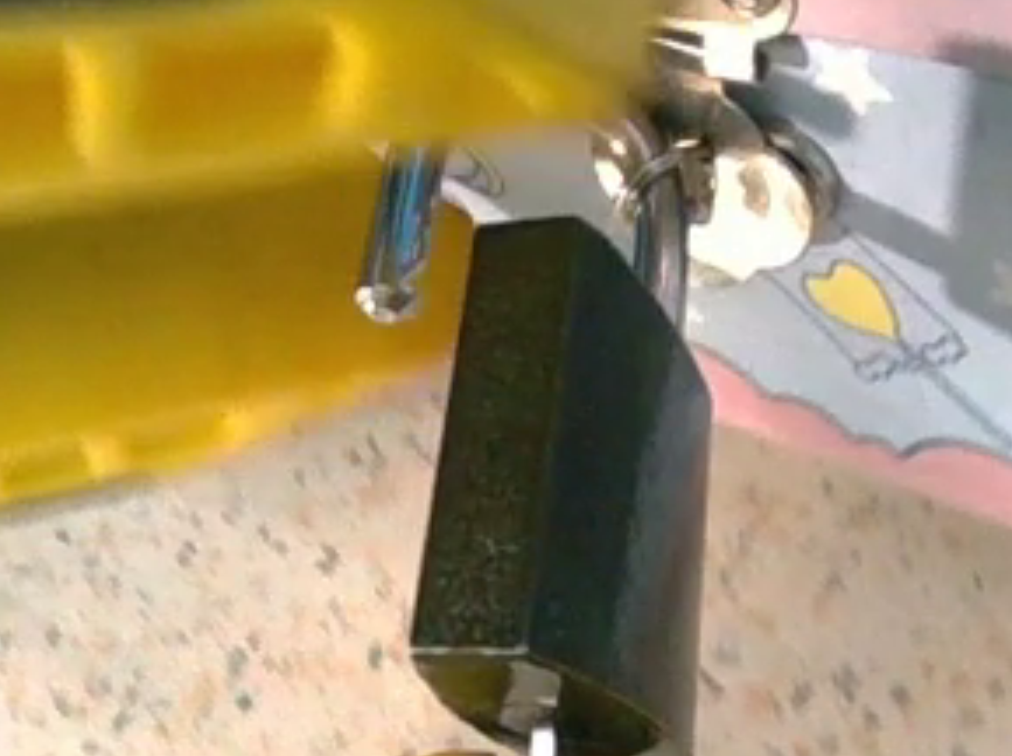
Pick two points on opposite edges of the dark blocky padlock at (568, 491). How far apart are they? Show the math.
Actual size: about 3.2 cm
Edges: (547, 727), (592, 233)
Size in pixels = sqrt((592 - 547)^2 + (727 - 233)^2) = 496 px
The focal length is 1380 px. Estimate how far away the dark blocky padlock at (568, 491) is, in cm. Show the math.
Distance from the camera = focal length * actual size / size in pixels = 1380 * 3.2 / 496 = 8.9 cm
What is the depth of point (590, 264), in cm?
9.0
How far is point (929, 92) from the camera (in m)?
0.105
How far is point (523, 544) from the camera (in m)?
0.080
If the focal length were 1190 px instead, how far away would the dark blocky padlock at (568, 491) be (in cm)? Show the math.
Distance from the camera = focal length * actual size / size in pixels = 1190 * 3.2 / 496 = 7.7 cm
